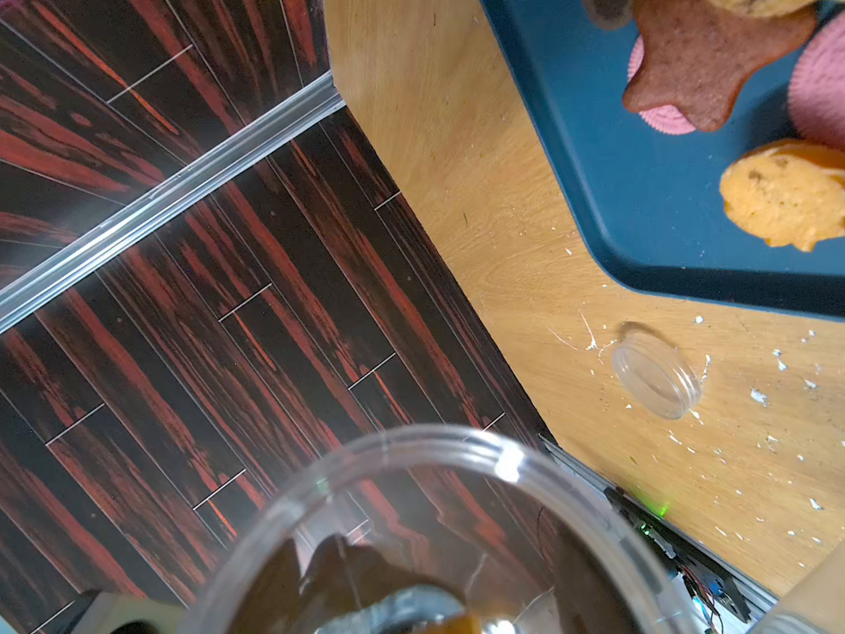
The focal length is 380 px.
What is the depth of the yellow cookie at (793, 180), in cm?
13.4
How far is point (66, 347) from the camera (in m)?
0.65
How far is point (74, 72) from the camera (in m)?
0.36
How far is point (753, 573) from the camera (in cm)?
35.3
